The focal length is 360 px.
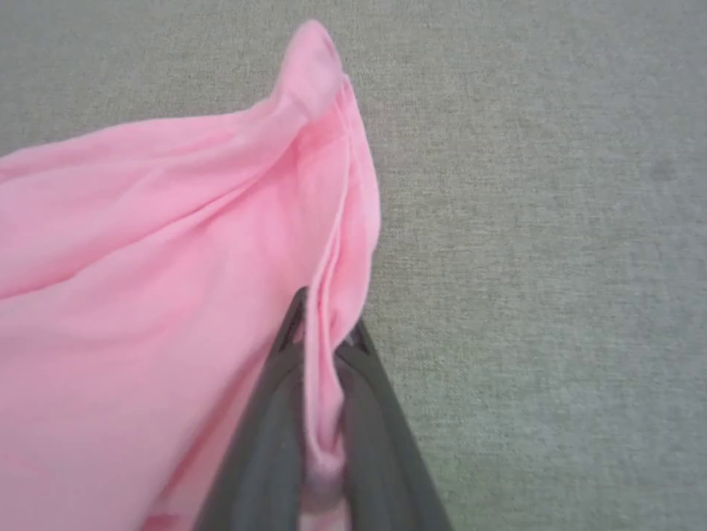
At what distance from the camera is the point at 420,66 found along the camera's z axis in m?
0.156

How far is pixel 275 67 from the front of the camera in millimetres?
155

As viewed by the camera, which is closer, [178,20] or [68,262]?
[68,262]

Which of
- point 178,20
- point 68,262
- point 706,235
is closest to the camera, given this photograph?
point 68,262

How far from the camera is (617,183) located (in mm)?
139

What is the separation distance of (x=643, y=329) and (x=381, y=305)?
0.082 m

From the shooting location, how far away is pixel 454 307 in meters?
0.123

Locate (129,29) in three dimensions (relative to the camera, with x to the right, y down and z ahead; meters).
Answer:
(-0.111, -0.118, 0.165)

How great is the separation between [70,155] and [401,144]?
0.128m

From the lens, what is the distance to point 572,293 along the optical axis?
0.126 m

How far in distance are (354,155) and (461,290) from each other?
0.057m

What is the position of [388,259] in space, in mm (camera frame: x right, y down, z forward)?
(12, -2, 128)

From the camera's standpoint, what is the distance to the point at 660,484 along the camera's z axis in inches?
4.37

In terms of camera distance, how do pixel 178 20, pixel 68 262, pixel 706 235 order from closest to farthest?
1. pixel 68 262
2. pixel 706 235
3. pixel 178 20

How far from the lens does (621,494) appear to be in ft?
0.360

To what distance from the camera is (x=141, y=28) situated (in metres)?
0.166

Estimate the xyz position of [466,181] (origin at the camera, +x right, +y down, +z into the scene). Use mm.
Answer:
(41, -31, 138)

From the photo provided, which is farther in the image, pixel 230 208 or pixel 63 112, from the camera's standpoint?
pixel 63 112

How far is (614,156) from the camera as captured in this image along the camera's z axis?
0.469 ft

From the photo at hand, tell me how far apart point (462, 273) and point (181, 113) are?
0.425 ft

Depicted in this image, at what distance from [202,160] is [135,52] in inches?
3.55

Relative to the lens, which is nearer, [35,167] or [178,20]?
[35,167]

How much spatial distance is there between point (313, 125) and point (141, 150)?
0.217ft
